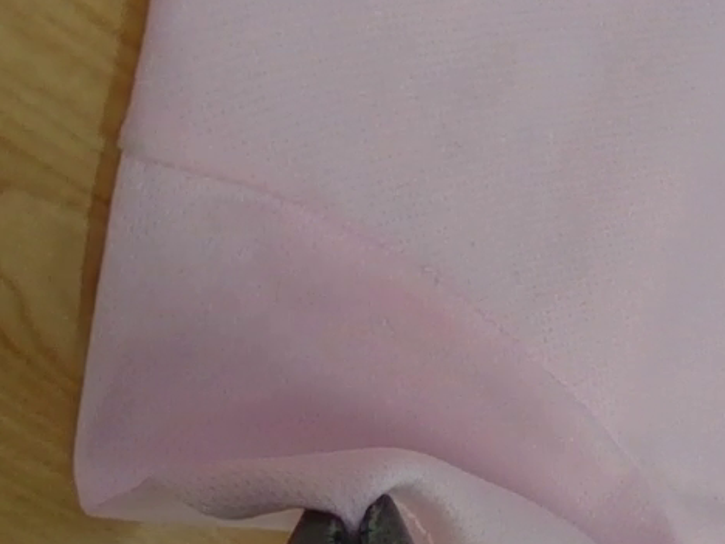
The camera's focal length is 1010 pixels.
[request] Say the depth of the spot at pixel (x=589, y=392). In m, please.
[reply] 0.216
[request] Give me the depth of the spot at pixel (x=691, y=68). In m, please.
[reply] 0.219
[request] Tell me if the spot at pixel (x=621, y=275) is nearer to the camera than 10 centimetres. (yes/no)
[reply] No
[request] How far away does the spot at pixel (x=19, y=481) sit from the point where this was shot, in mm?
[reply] 154
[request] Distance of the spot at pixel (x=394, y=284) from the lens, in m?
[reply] 0.187
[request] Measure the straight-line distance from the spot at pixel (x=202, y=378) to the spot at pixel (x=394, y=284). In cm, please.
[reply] 4.1
